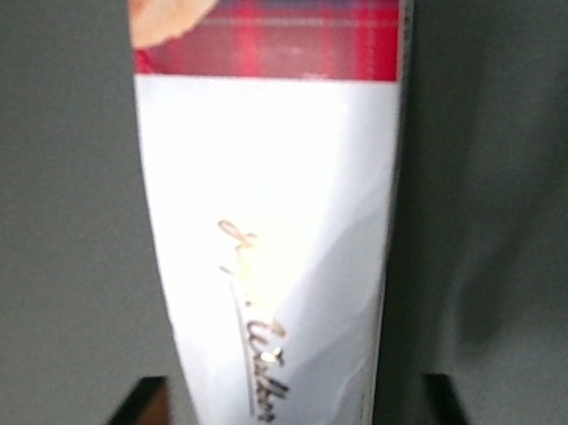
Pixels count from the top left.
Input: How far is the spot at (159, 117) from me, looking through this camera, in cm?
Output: 8.8 cm
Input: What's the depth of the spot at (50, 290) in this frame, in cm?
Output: 21.5 cm
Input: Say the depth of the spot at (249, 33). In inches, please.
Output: 3.2 in
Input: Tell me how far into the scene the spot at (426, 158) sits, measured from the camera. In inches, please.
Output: 6.5 in
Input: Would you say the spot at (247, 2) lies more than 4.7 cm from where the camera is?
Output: yes
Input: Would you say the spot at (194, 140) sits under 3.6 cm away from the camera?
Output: no
